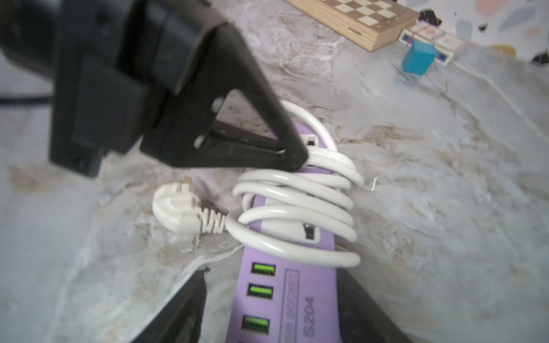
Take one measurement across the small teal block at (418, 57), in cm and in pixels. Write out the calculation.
Real span: about 3.5 cm
Edge pixels: (408, 52), (430, 64)
Apparent span = sqrt((430 - 408)^2 + (64 - 52)^2) = 25 px
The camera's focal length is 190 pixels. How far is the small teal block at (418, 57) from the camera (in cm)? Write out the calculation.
Distance = focal length * real span / apparent span = 190 * 3.5 / 25 = 26.6 cm
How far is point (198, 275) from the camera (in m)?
0.080
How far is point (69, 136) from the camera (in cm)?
6.3
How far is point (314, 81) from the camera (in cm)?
27.0
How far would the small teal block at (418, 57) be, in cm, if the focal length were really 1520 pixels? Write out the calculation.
Distance = focal length * real span / apparent span = 1520 * 3.5 / 25 = 212.8 cm
